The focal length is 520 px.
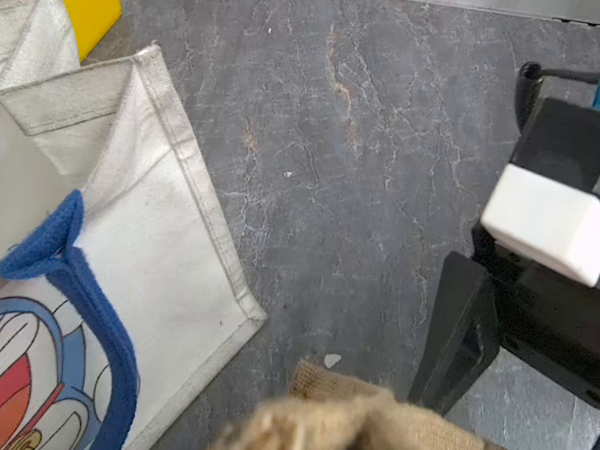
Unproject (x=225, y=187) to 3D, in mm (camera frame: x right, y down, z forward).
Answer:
(-62, -32, 443)

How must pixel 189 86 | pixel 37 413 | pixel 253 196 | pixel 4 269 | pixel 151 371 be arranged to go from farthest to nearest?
1. pixel 189 86
2. pixel 253 196
3. pixel 151 371
4. pixel 37 413
5. pixel 4 269

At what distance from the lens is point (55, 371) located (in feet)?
0.86

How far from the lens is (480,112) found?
1.539ft

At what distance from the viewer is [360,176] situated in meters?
0.44

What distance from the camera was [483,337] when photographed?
0.735 ft

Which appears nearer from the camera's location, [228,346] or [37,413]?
[37,413]

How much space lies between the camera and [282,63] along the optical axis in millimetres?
510

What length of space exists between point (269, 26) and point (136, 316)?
346 millimetres

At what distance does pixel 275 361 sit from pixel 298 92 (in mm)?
235

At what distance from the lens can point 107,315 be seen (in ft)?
0.81

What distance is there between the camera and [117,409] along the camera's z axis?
0.918ft

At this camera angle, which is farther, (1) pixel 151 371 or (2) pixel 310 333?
(2) pixel 310 333

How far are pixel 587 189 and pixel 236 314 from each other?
0.27 m

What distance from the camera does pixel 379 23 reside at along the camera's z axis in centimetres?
53.2

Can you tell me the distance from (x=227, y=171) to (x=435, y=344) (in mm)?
275

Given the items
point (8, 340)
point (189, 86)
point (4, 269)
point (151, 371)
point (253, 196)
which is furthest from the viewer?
point (189, 86)

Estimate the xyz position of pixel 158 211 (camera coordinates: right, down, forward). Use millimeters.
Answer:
(-74, -8, 279)

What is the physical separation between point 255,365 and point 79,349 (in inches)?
5.54

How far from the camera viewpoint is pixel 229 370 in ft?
1.24

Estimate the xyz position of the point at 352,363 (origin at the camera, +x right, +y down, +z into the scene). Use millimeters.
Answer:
(36, 86, 375)

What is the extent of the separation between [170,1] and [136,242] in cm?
38.1

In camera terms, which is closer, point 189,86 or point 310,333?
point 310,333
